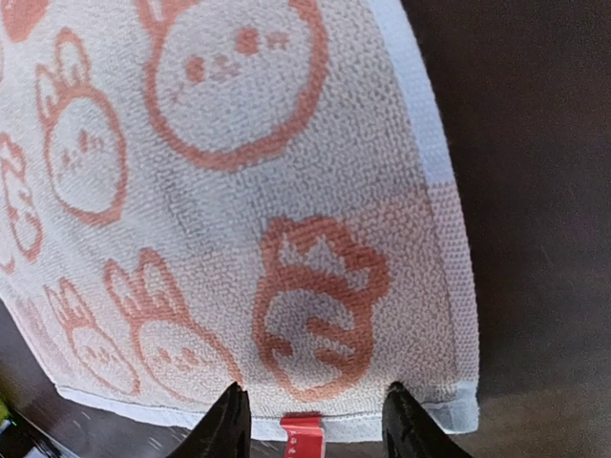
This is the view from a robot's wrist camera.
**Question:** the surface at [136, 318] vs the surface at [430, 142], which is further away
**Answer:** The surface at [136, 318]

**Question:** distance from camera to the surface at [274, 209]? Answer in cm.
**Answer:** 7.6 centimetres

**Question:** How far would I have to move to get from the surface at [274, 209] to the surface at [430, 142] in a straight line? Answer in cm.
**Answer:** 3.8 centimetres

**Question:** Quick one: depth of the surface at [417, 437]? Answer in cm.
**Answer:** 6.1 centimetres

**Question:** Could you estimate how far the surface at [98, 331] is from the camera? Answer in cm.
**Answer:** 11.4 centimetres

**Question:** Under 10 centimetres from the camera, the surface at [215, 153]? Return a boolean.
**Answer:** True

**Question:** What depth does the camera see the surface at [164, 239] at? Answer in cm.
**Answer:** 8.7 centimetres

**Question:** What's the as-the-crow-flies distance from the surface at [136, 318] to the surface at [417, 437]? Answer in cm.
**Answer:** 9.8 centimetres

